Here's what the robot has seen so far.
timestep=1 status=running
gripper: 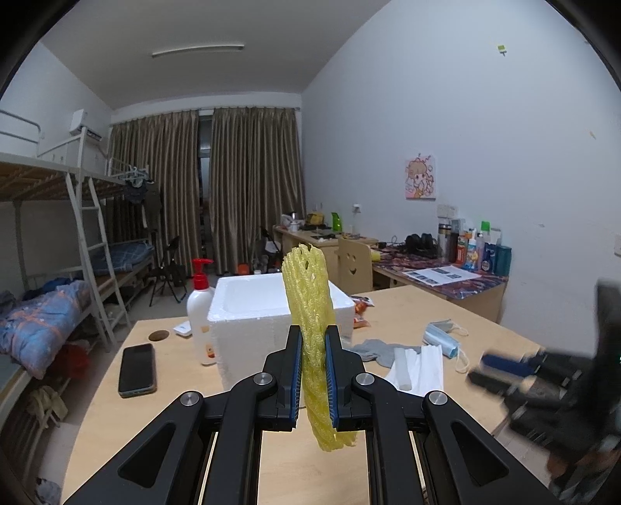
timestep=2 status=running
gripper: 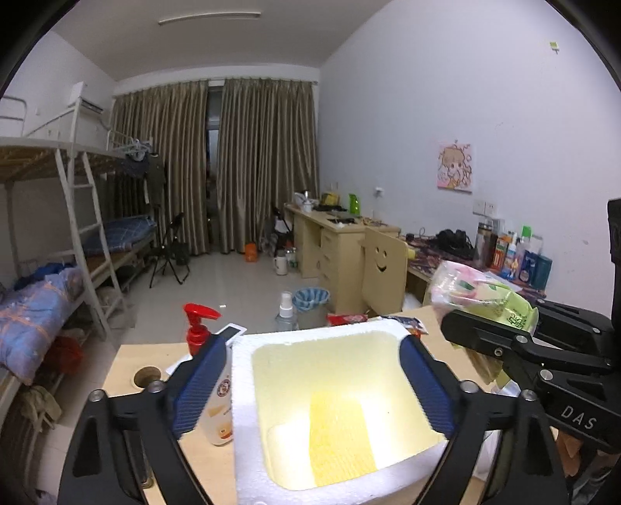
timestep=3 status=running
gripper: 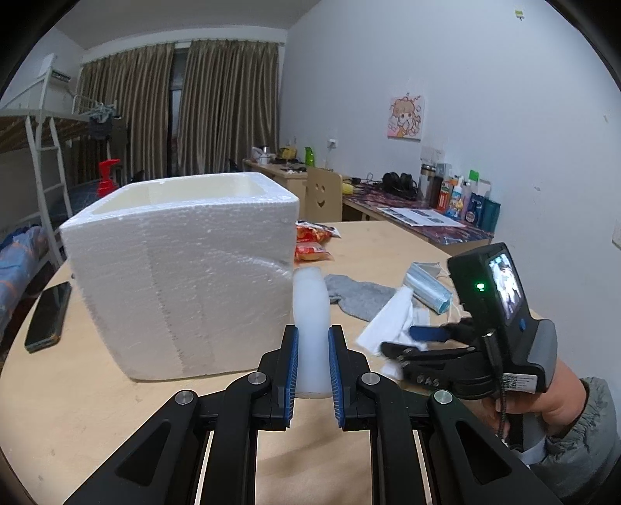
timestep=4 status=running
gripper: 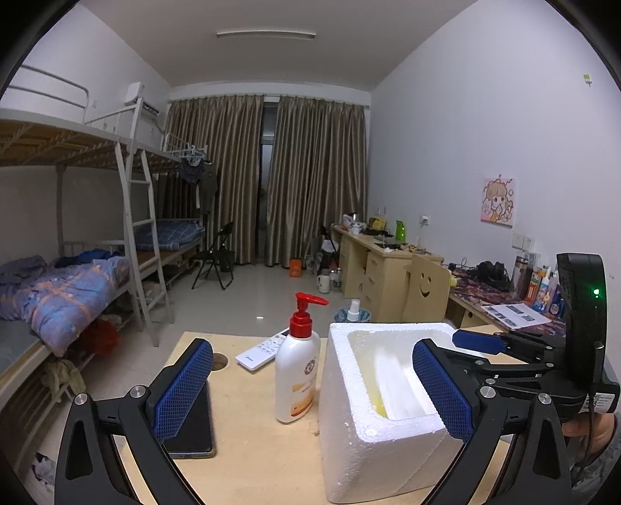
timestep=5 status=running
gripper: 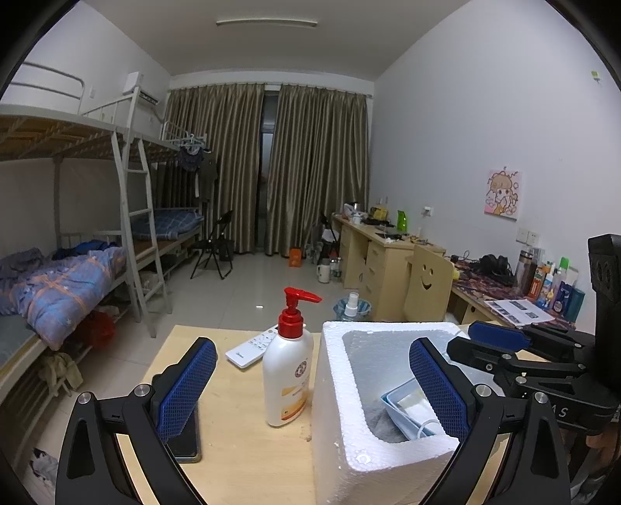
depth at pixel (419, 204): 2112 millimetres
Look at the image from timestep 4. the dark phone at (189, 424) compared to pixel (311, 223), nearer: the dark phone at (189, 424)
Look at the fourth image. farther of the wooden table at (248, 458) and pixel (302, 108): pixel (302, 108)
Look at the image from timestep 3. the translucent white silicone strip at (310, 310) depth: 130 millimetres
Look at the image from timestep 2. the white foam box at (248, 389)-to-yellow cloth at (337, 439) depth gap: 69 millimetres
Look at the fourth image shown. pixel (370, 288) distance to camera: 1981 millimetres
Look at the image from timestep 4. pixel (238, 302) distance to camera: 2334 millimetres
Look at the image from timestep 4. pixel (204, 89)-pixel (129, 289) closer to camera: pixel (129, 289)
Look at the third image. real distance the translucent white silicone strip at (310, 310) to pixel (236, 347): 98 millimetres
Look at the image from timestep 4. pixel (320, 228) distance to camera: 3165 millimetres
